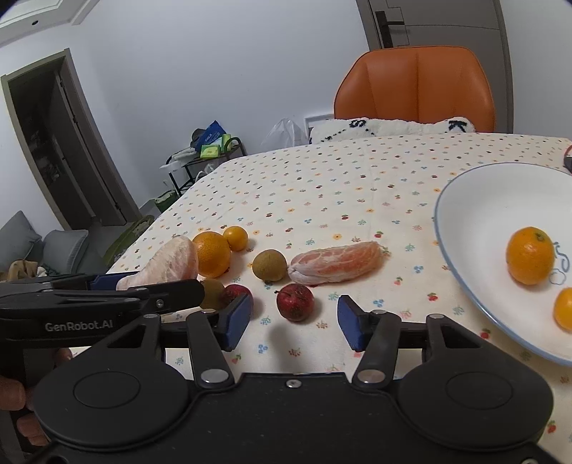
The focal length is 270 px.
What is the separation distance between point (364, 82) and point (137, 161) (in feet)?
7.808

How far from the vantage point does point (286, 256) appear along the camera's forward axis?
236mm

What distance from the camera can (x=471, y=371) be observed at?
0.050 meters

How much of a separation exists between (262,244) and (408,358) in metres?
0.175

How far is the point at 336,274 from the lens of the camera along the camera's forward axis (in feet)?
0.608

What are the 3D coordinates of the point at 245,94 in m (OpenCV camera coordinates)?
(-0.325, -0.956, 1.609)

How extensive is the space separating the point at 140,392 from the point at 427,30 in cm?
171.5

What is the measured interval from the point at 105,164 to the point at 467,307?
2.814 m

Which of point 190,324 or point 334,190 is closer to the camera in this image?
point 190,324

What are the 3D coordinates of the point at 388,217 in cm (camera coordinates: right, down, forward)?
(8.9, -1.7, 23.8)

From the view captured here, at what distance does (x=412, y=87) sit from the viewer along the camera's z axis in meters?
0.615

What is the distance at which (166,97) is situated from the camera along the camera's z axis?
68.47 inches

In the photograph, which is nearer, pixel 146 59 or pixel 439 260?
pixel 439 260

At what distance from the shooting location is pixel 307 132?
1.616m

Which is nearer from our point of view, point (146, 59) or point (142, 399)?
point (142, 399)

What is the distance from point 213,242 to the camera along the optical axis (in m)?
0.223

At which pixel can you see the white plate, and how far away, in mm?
(465, 200), 184 mm

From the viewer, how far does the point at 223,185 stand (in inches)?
16.61
